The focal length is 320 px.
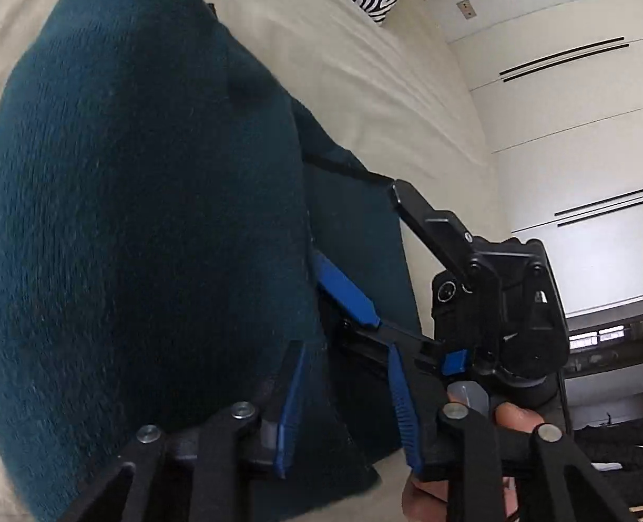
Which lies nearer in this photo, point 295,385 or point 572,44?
point 295,385

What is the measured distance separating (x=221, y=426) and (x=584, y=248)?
1840 mm

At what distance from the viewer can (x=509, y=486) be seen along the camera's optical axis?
110 mm

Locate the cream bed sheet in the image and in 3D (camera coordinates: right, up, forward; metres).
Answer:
[374,75], at (0.064, 0.243, 0.370)

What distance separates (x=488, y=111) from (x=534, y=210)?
2.269 feet

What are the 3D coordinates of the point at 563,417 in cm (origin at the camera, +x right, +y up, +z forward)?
(14.6, -9.7, 13.8)

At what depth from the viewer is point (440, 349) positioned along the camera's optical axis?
0.595 feet

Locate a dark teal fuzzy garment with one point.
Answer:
(136, 216)

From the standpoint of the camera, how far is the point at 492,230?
0.639m

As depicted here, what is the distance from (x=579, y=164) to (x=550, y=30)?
3.304ft

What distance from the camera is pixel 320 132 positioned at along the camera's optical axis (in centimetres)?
23.1

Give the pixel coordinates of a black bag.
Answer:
(625, 468)

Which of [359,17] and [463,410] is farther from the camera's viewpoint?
[359,17]

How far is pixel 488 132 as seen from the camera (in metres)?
1.651

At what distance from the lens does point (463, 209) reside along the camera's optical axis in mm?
499

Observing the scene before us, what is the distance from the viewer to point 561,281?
135.9 centimetres

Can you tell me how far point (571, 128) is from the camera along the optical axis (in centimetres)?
129.2

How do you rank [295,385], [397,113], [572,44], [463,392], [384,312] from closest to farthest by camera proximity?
[295,385]
[463,392]
[384,312]
[397,113]
[572,44]

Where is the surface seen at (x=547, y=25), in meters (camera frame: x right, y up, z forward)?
(1.450, 1.591, 1.303)

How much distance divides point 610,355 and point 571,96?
222.7cm
